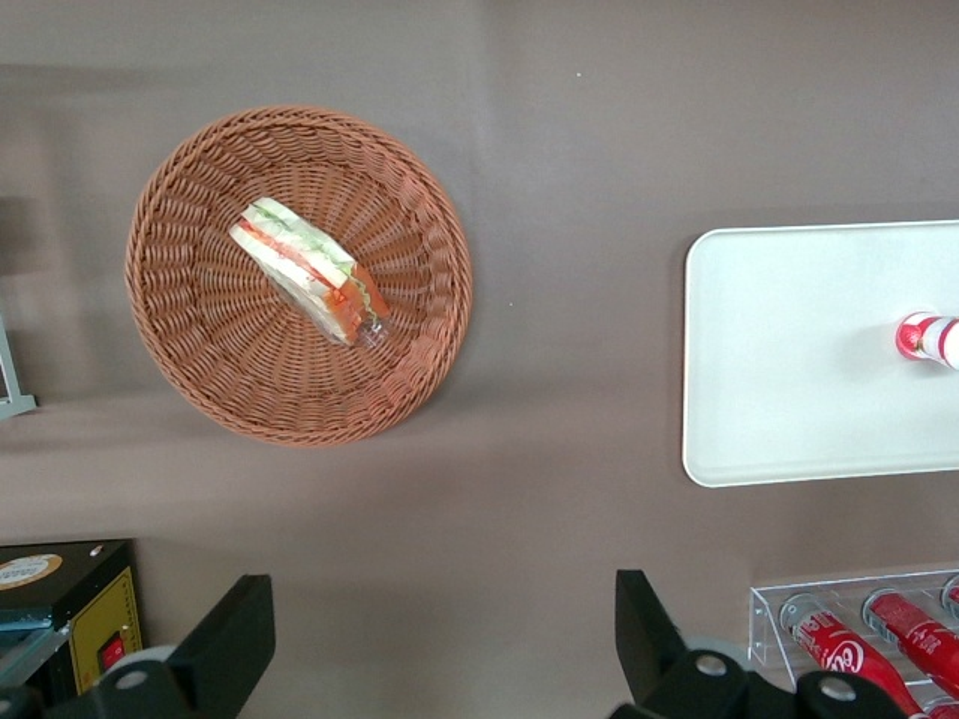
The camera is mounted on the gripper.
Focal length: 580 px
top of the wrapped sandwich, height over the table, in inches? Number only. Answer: 5.1
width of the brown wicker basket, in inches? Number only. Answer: 11.5
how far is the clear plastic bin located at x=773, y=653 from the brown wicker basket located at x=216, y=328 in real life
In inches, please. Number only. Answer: 26.9
